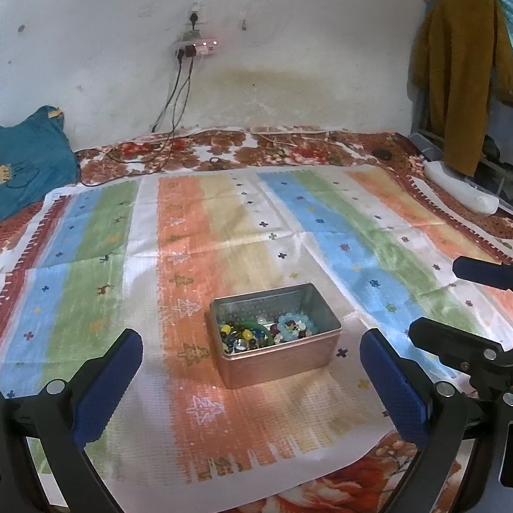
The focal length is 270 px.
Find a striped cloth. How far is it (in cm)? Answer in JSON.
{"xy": [201, 240], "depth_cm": 53.7}
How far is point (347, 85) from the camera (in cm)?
103.9
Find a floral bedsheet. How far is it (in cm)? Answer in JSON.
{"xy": [290, 142], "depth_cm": 104.1}
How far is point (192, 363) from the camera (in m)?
0.315
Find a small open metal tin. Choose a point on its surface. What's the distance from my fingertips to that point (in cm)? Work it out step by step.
Where the fingertips would meet: at (250, 327), depth ≈ 13.1 cm
Small open metal tin: at (281, 365), depth ≈ 29.0 cm
Forward = object depth - fingertip depth = 29.0 - 13.1 = 15.9 cm
Right of the fingertips ≈ 3.6 cm
Down from the fingertips ≈ 8.8 cm
Distance = √(forward² + right² + down²) = √(15.9² + 3.6² + 8.8²) = 18.5 cm
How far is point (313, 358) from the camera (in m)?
0.303
